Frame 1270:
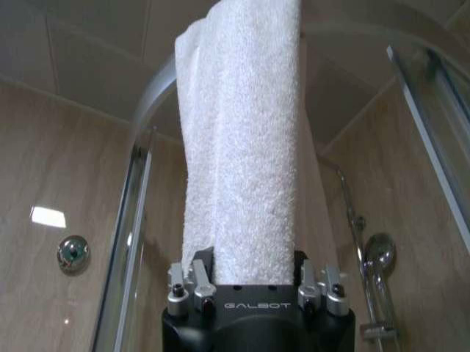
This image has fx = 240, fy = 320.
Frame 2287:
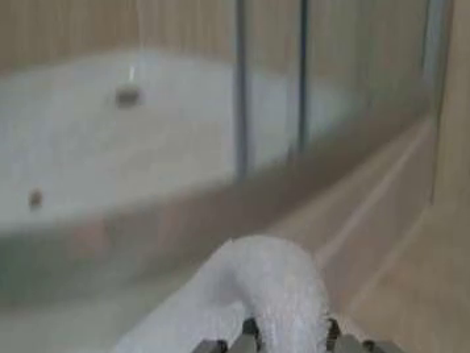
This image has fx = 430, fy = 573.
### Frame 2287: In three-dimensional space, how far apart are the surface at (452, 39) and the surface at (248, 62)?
17.9 in

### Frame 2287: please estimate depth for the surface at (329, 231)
21.0 in

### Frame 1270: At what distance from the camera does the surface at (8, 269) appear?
27.8 in

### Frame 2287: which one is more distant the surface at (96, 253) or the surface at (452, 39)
The surface at (452, 39)

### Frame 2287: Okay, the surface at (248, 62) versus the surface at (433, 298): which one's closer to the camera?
The surface at (248, 62)

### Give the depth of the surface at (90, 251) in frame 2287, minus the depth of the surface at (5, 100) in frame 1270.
-18.7 in

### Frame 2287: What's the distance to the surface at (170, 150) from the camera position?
32.2 in

